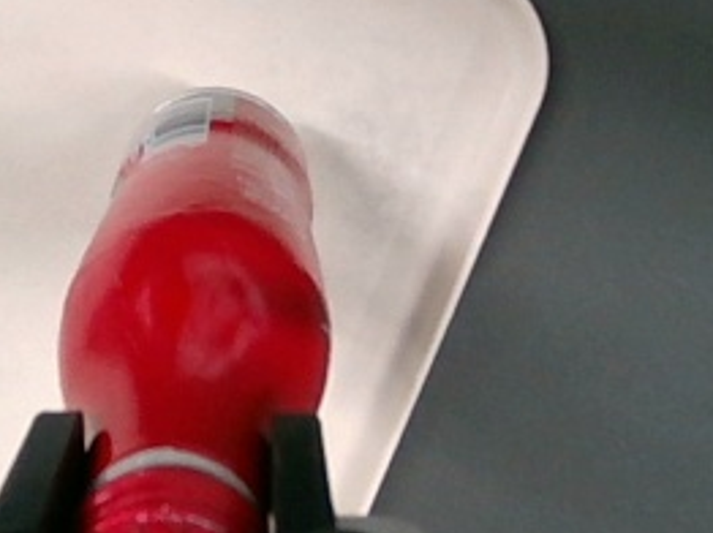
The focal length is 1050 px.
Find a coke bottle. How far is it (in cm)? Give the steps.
Pixel: (191, 324)
Edges: (70, 410), (315, 414)
Apparent size = sqrt((315 - 70)**2 + (414 - 410)**2) = 245 px
Physical size ~ 3.7 cm
Distance = focal length * physical size / apparent size = 1050 * 3.7 / 245 = 15.9 cm
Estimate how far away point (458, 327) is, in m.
0.348
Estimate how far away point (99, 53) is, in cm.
34.8
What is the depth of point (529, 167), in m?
0.343
